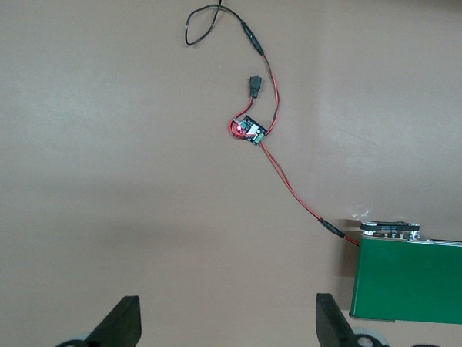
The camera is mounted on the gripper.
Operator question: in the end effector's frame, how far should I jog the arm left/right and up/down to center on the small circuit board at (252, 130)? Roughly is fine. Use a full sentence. The gripper should go 2 centimeters to the right and 13 centimeters up.
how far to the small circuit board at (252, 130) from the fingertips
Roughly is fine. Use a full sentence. The distance separating the small circuit board at (252, 130) from the fingertips is 43 centimeters.
